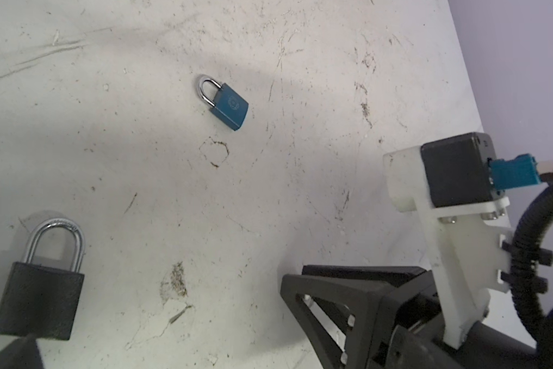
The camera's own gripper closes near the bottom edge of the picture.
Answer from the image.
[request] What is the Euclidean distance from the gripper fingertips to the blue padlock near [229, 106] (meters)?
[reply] 0.190
